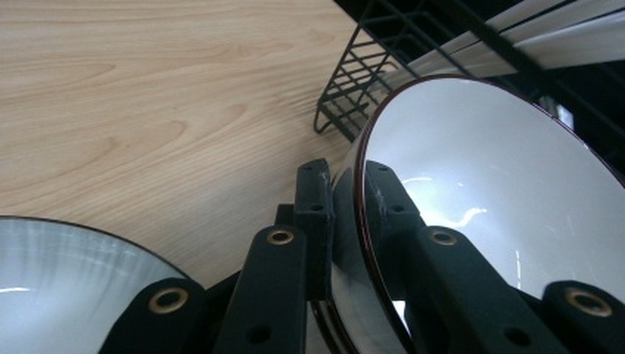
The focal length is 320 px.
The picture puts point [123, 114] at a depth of twenty centimetres.
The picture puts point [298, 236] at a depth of seven centimetres.
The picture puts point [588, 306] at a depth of six centimetres.
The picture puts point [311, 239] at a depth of eight centimetres.
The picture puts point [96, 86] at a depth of twenty centimetres.
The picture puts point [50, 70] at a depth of twenty centimetres.
